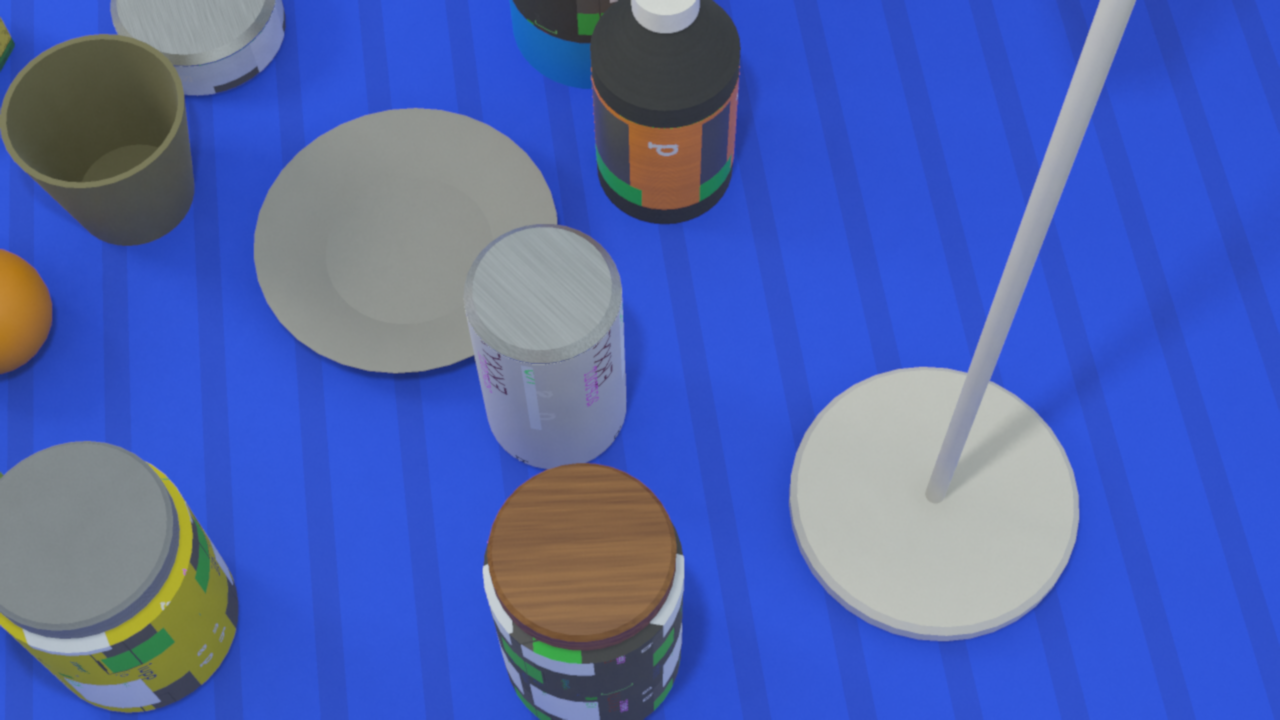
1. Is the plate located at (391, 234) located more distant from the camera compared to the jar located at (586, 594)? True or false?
True
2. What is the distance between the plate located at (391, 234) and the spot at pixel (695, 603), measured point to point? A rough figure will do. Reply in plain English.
Just about 242 mm.
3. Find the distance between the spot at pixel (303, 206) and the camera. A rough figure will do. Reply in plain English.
Roughly 897 mm from the viewpoint.
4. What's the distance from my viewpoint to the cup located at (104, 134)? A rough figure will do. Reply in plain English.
It's about 912 mm away.
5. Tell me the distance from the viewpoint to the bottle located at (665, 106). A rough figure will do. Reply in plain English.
About 812 mm.
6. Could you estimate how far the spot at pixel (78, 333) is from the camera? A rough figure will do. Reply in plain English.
That's 881 mm.
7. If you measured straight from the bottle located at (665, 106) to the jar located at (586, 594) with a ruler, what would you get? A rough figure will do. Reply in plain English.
Roughly 244 mm in a straight line.
